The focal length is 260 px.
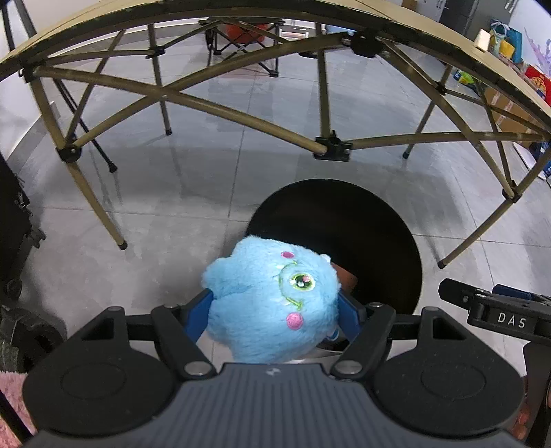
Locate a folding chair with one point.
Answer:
[245,38]

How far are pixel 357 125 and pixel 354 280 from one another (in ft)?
2.225

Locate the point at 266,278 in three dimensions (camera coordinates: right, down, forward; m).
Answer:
(-0.004, 0.024, 0.129)

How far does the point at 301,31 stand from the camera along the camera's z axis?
4.475 ft

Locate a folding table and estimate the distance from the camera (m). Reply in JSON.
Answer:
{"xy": [193, 103], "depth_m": 0.240}

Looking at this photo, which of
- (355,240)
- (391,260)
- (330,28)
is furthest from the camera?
(330,28)

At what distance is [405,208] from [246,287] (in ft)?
2.250

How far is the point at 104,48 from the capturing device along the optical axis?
4.346ft

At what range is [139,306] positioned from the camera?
0.471 meters

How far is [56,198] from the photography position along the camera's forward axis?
585 millimetres

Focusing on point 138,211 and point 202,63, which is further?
point 202,63

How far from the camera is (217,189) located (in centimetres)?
64.7

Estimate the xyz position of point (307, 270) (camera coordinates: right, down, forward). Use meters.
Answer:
(0.017, 0.021, 0.135)

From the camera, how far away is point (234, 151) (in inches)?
28.55

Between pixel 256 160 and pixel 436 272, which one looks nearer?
pixel 436 272

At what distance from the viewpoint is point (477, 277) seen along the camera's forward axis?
57.8 cm

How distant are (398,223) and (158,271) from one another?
476 millimetres

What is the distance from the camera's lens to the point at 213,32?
2.900 feet

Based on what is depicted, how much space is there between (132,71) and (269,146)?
1.002 meters
